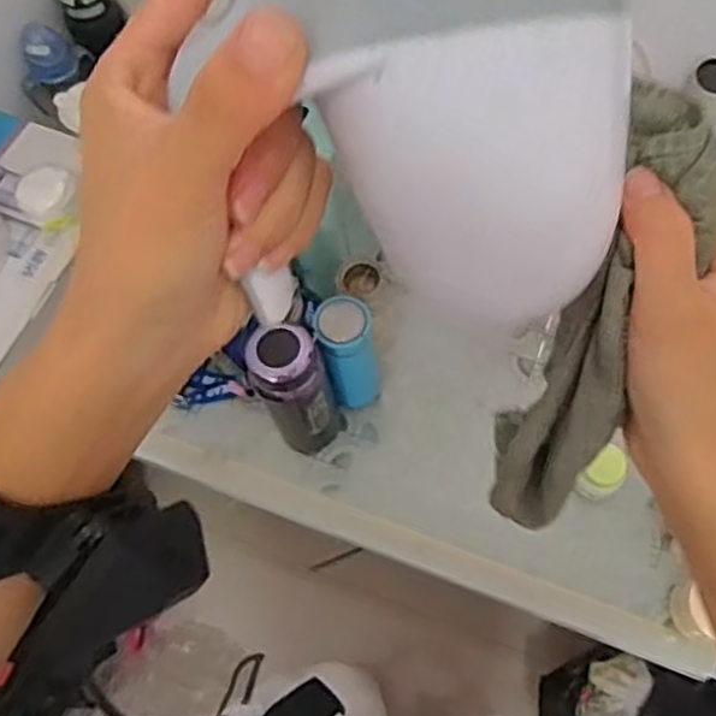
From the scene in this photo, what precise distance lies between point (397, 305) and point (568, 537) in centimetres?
37.2

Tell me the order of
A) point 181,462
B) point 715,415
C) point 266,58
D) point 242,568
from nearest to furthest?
point 266,58
point 715,415
point 181,462
point 242,568

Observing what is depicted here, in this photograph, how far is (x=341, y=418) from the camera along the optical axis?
99.6 cm

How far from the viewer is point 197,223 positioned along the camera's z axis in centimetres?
20.2

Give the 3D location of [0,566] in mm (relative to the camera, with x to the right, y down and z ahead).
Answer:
(-115, 67, 274)

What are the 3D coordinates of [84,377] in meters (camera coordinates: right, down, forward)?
(-0.078, 0.005, 0.237)

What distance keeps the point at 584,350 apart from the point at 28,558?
0.664ft

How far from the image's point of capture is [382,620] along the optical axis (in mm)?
1597

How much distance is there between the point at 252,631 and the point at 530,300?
1.399 meters

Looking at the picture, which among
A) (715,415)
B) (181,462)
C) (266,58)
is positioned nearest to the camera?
(266,58)

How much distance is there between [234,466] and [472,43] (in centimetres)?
89.3

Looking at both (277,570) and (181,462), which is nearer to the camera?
(181,462)

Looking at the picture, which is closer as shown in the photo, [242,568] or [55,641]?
[55,641]

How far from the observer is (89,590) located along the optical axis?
1.093 meters

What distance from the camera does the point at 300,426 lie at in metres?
0.933

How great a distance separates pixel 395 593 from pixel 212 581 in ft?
1.172

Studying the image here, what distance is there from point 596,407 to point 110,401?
16.2cm

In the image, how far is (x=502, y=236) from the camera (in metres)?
0.231

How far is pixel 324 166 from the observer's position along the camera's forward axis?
24.4cm

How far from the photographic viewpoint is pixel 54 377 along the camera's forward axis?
237mm

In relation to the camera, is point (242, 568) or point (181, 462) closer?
point (181, 462)

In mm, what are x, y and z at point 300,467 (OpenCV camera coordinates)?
(-69, 137, 1002)

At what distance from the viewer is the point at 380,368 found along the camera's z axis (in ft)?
3.448
